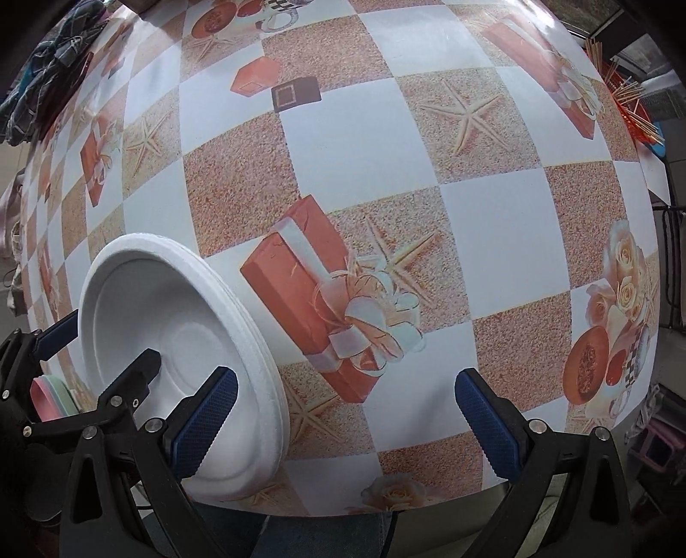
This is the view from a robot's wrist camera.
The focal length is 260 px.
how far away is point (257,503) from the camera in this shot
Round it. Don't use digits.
Six inches

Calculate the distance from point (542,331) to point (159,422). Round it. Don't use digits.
Seven inches

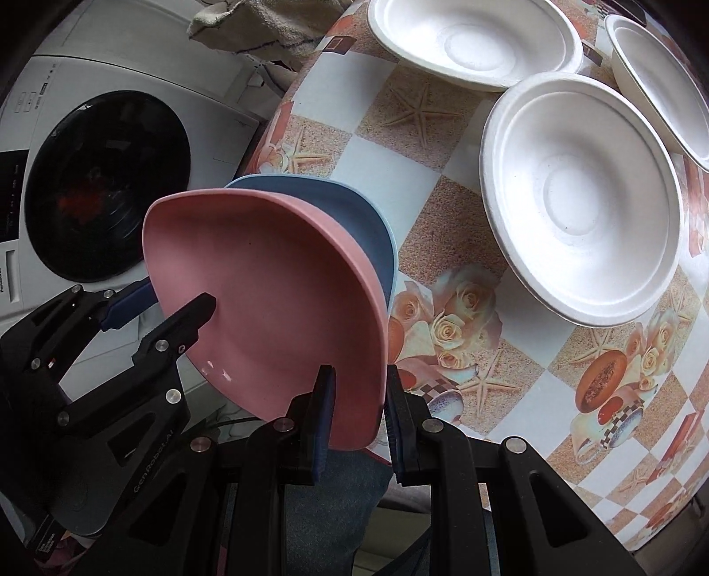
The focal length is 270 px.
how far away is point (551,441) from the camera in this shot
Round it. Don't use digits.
Eight inches

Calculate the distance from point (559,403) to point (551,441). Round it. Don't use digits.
Two inches

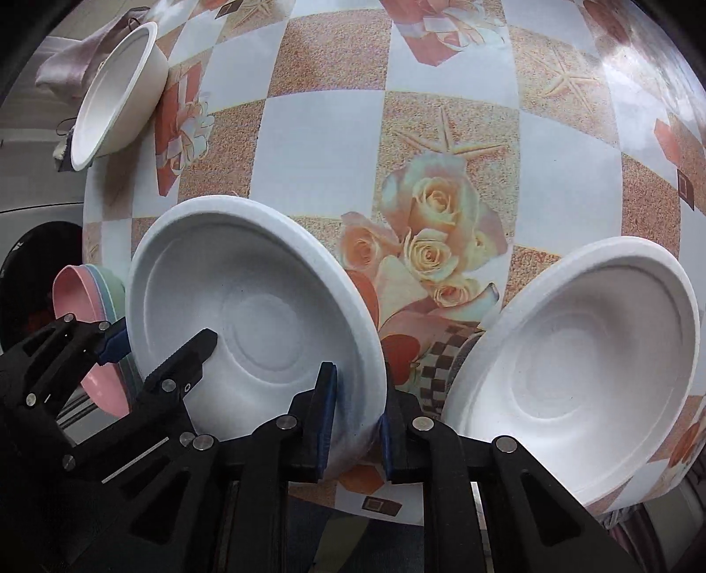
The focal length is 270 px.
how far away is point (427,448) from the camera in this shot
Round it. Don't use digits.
Three inches

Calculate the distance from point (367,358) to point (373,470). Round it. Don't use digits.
Four inches

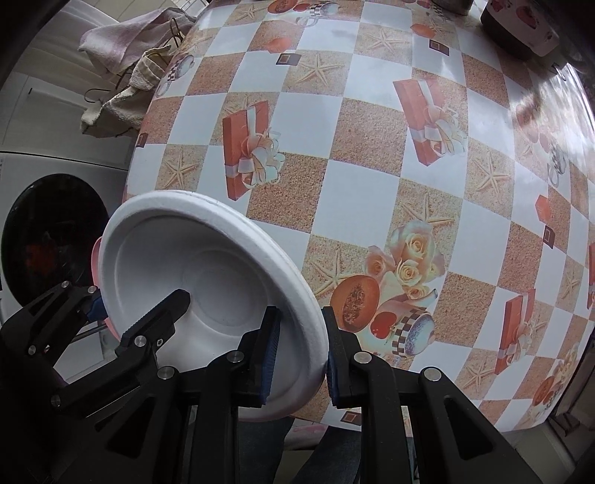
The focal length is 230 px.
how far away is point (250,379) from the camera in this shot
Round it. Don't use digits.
Three inches

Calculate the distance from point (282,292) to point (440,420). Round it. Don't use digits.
Three inches

